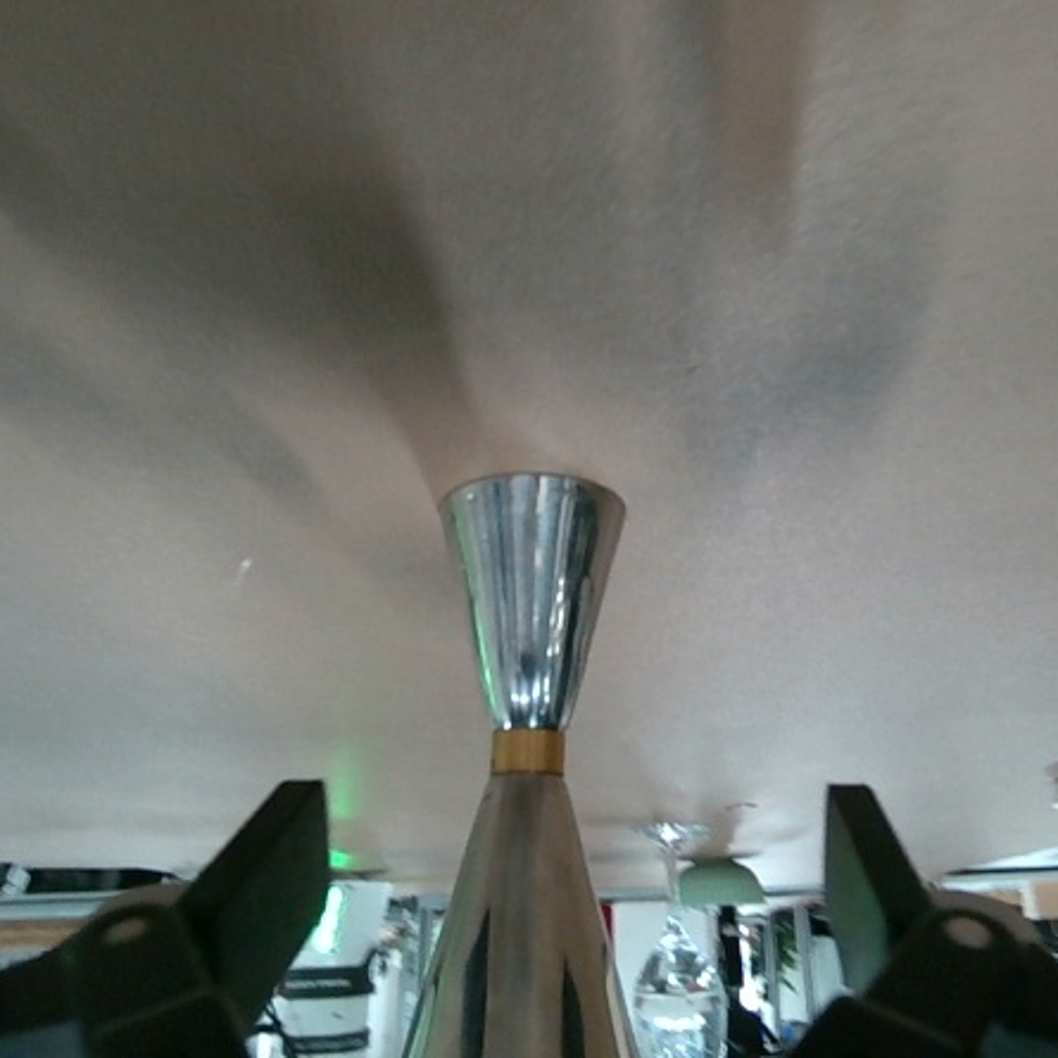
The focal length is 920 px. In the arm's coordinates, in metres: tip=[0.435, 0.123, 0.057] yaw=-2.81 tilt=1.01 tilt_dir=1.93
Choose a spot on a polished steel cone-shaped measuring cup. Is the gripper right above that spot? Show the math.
Polished steel cone-shaped measuring cup: at (521, 985)
Where the gripper would land: (575, 846)
Error right in the picture: about -0.010 m
Error up in the picture: about 0.005 m (as if seen from straight overhead; perspective puts the point's pixel below the landing spot)
Picture right, in the arm's axes = (cos(yaw), sin(yaw)) = (cos(-2.81), sin(-2.81)) = (-0.946, -0.326)
Picture up, in the arm's axes = (-sin(yaw), cos(yaw)) = (0.326, -0.946)
Move = error right * picture right + error up * picture up = -0.010 * (-0.946, -0.326) + 0.005 * (0.326, -0.946) = (0.011, -0.001) m
Goal = tip + move = (0.435, 0.123) + (0.011, -0.001) = (0.446, 0.122) m
Length of the move = sqrt(0.011^2 + (-0.001)^2) = 0.011 m
Lined up (within 0.02 m)? 0.011 < 0.02, so yes
